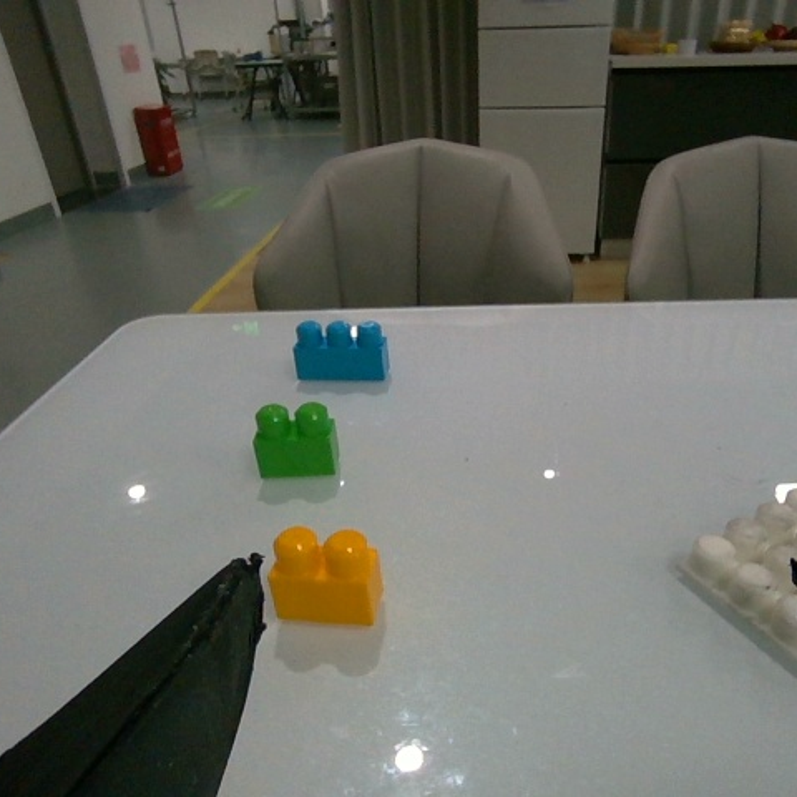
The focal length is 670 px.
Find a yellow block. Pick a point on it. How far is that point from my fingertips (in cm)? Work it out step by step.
Where the fingertips would meet: pixel (510, 548), depth ≈ 10.2 cm
Yellow block: pixel (324, 575), depth ≈ 39.8 cm
Ahead = object depth − fingertip depth = 39.8 − 10.2 = 29.6 cm
Right of the fingertips ≈ -8.6 cm
Down from the fingertips ≈ 7.9 cm
Straight-line distance = √(ahead² + right² + down²) = √(29.6² + (-8.6)² + 7.9²) = 31.8 cm
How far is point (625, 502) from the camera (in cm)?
51.8
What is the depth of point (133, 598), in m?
0.45
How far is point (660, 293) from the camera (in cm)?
98.5
